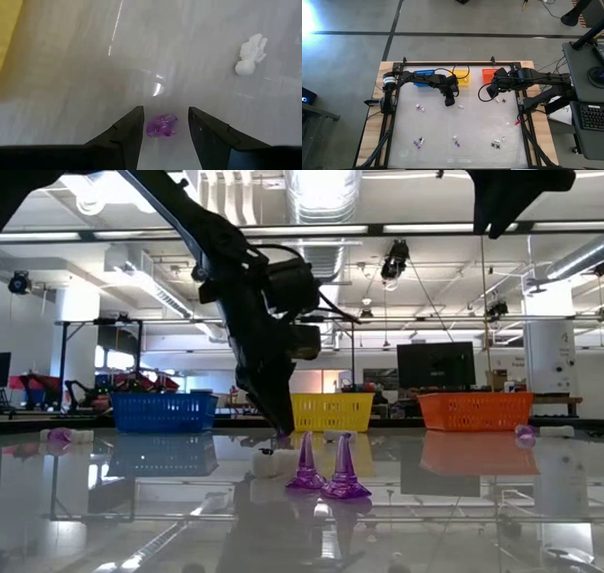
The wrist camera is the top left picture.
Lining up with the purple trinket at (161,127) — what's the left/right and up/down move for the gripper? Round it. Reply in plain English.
Just 0cm left and 1cm down.
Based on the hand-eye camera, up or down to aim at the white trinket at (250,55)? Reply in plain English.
Up, in its own frame.
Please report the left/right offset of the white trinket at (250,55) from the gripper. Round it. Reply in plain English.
Close to 7cm right.
